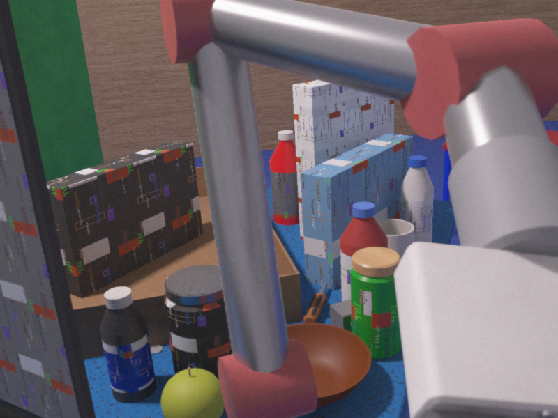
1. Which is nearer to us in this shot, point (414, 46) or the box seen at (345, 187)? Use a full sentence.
Of point (414, 46) and the box seen at (345, 187), the one in front from the camera's view is point (414, 46).
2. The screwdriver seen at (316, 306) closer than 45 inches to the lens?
Yes.
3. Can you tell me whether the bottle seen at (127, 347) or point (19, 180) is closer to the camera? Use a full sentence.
Depth-wise, of the bottle seen at (127, 347) and point (19, 180), the nearer is point (19, 180).
